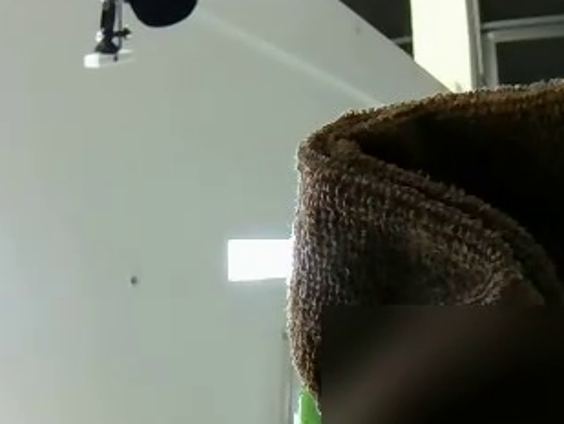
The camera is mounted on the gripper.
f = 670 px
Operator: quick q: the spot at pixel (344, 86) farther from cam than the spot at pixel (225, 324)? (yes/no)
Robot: Yes
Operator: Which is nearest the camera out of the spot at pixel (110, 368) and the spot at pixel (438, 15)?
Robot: The spot at pixel (110, 368)
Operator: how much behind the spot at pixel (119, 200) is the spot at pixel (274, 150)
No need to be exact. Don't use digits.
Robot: Eighty-five centimetres
